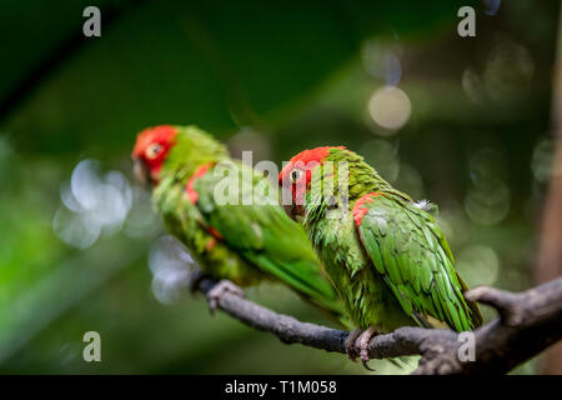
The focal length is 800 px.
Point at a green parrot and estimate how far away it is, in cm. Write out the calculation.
Location: (376, 246)
Opposite edges: (299, 154), (453, 329)
Apparent size = √((453 − 299)² + (329 − 154)²) = 233 px
Actual size ≈ 20.0 cm
Distance from the camera = focal length × actual size / apparent size = 800 × 20.0 / 233 = 68.7 cm
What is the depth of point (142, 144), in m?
1.012
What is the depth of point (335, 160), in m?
0.668
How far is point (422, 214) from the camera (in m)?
0.678
